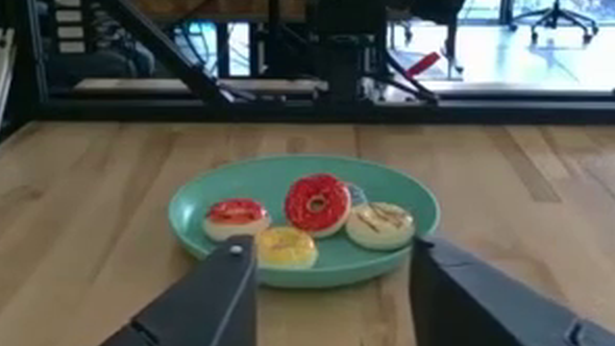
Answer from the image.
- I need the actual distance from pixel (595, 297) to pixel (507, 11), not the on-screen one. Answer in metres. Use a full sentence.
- A straight line from pixel (595, 297) to pixel (507, 11) would be 4.302 metres long.
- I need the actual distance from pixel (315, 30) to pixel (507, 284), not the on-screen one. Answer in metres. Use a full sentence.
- A straight line from pixel (315, 30) to pixel (507, 284) would be 0.657 metres long.
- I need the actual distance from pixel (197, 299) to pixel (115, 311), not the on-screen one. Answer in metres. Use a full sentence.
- A straight line from pixel (197, 299) to pixel (115, 311) would be 0.358 metres long.
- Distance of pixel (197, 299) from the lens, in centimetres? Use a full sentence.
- Pixel (197, 299) appears at a camera distance of 8.1 centimetres.
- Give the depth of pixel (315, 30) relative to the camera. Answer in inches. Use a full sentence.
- The z-distance from the camera to pixel (315, 30) is 28.5 inches.
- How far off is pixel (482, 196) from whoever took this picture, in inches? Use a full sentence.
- Seen from the camera, pixel (482, 196) lies at a depth of 22.9 inches.
